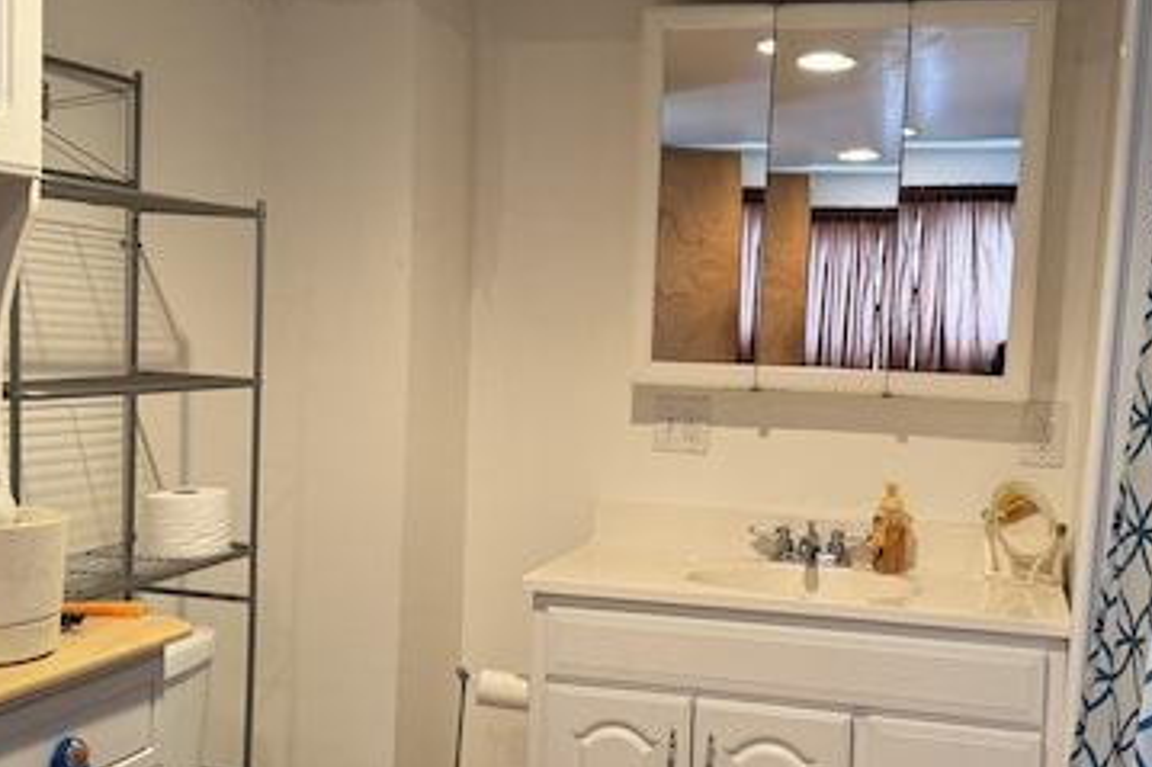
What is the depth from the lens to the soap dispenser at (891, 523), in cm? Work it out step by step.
Opposite edges: (891, 481), (891, 575)
Real span across the line of sight ≈ 19.8 cm
Span in the image = 575 - 481 = 94 px
Focal length ≈ 1330 px
Distance = focal length * real span / span in the image = 1330 * 19.8 / 94 = 280.1 cm
